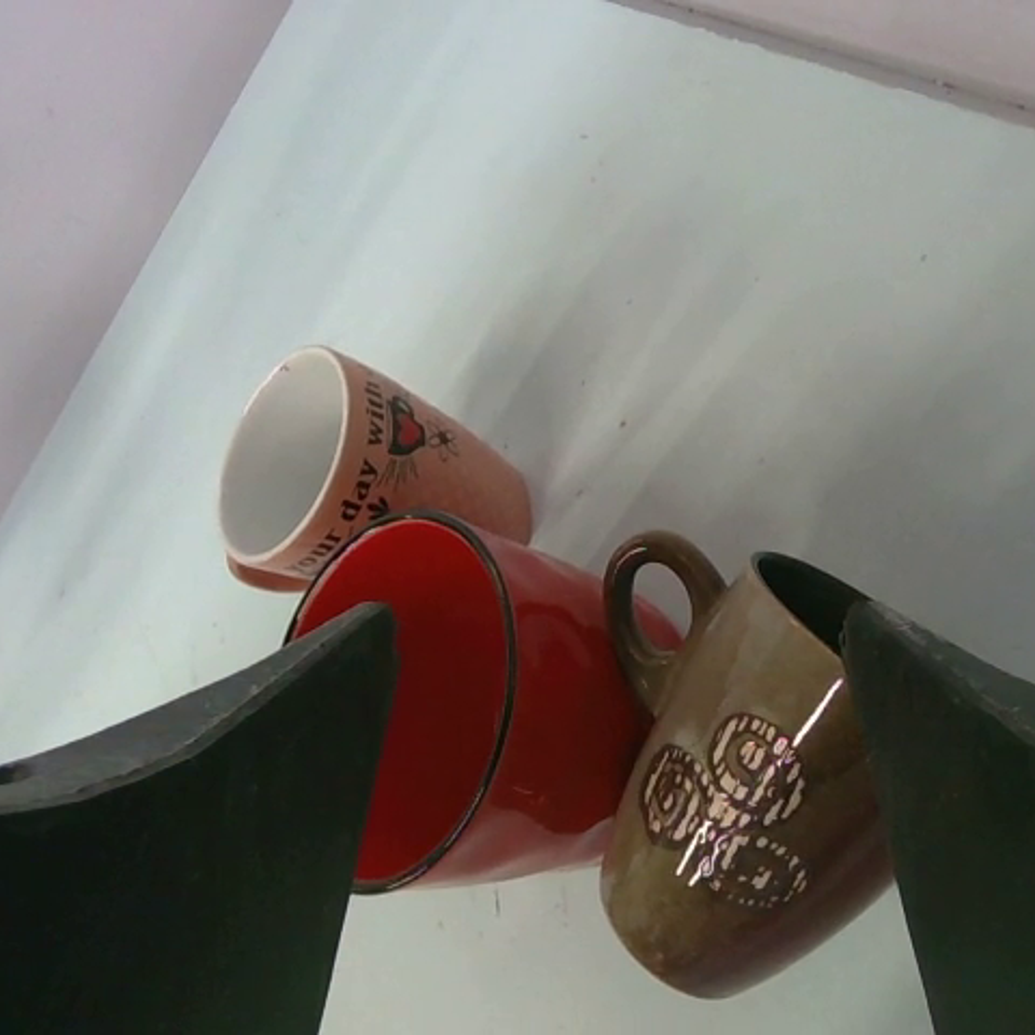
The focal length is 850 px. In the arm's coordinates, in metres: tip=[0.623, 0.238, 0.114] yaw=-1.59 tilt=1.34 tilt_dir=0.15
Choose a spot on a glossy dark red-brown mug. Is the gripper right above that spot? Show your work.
Glossy dark red-brown mug: pixel (518, 732)
Where the gripper would land: (710, 653)
Error right in the image ~ -0.036 m
Error up in the image ~ -0.016 m
Image right, in the arm's axes = (cos(yaw), sin(yaw)) = (cos(-1.59), sin(-1.59)) = (-0.019, -1.000)
Image up, in the arm's axes = (-sin(yaw), cos(yaw)) = (1.000, -0.019)
Move = error right * image right + error up * image up = -0.036 * (-0.019, -1.000) + (-0.016) * (1.000, -0.019) = (-0.015, 0.036) m
Goal = tip + move = (0.623, 0.238) + (-0.015, 0.036) = (0.608, 0.274) m
Distance to move = sqrt((-0.015)**2 + 0.036**2) = 0.039 m
Lined up (within 0.02 m)? 0.039 >= 0.02, so no
